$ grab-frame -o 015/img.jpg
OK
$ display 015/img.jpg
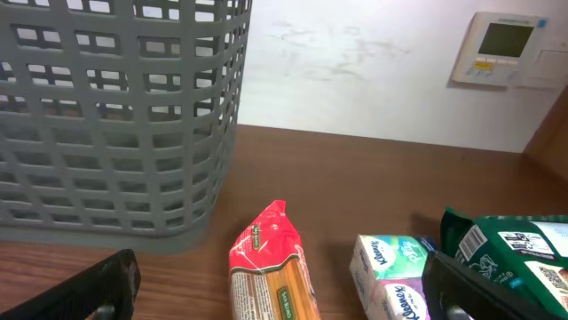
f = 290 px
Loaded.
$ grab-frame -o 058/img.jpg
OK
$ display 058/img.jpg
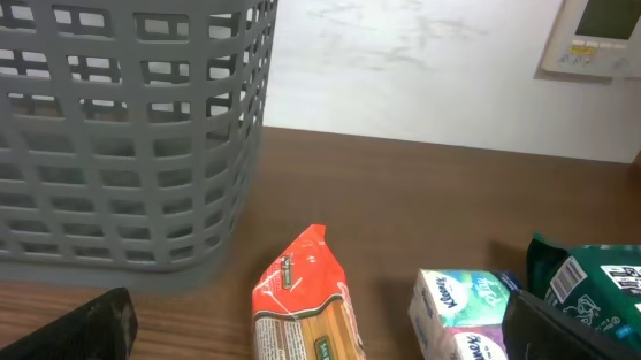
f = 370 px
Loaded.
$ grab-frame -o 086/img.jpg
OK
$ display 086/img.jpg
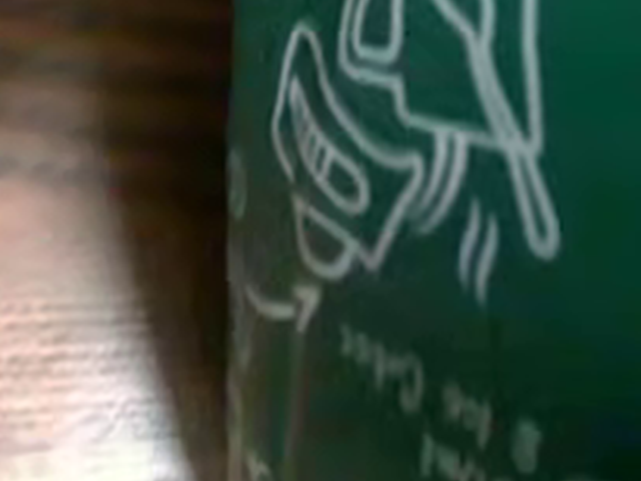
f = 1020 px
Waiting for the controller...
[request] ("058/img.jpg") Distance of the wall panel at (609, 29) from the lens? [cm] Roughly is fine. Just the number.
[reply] 52
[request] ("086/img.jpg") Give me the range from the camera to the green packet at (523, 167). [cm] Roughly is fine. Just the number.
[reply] 6
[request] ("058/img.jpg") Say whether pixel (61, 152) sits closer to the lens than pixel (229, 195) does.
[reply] yes
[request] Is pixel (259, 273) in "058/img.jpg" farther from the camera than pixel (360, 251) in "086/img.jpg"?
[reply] yes
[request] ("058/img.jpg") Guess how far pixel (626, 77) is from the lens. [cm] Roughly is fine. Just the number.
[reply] 57
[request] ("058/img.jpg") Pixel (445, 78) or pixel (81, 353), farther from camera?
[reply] pixel (445, 78)
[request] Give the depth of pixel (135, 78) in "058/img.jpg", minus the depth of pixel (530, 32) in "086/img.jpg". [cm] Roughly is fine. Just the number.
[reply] 13
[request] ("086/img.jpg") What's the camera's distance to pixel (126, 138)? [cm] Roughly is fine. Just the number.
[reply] 9
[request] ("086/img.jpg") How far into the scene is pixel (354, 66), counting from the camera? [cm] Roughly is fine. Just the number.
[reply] 6
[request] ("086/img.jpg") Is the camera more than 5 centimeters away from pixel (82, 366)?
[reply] yes
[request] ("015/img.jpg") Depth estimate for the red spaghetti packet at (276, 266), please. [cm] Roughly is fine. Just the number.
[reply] 25
